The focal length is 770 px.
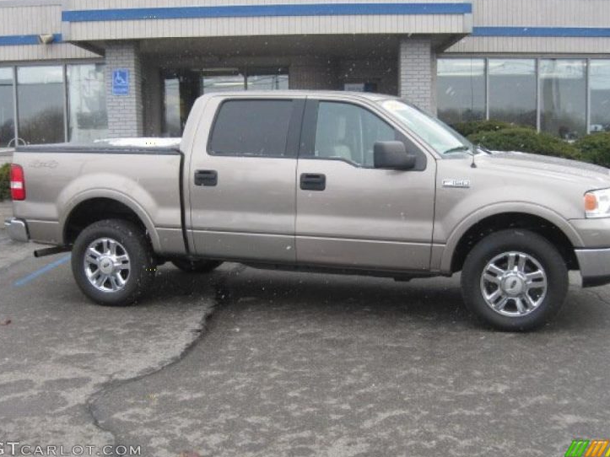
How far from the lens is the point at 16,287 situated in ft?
26.7

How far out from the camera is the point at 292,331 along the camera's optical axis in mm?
6261

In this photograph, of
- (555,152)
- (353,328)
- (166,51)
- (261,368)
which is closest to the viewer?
(261,368)

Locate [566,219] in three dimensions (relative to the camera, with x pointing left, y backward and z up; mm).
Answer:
(-1996, -5842, 68)

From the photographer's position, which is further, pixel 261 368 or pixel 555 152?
pixel 555 152

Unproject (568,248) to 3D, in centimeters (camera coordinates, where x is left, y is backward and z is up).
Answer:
(-214, -621, -16)

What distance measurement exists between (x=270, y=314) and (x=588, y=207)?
282 cm

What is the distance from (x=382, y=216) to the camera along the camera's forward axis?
6246 millimetres

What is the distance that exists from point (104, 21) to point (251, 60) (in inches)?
172

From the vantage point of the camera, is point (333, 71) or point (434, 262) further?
point (333, 71)

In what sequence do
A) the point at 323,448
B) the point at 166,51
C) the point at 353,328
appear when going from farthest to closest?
the point at 166,51 > the point at 353,328 > the point at 323,448

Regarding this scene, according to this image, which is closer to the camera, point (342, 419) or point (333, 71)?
point (342, 419)

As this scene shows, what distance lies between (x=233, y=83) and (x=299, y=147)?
12487 mm

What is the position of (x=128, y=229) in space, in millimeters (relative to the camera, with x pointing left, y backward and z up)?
(1608, -7033, -11)

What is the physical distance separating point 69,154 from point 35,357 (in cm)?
224

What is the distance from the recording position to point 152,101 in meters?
17.9

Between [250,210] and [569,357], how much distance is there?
284 cm

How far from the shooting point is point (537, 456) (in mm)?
3873

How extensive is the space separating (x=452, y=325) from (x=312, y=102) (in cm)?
225

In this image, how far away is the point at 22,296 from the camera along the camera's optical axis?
7682 millimetres

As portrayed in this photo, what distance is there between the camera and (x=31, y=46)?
1782 centimetres

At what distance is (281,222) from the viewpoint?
652 centimetres

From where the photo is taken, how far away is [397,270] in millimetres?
6320
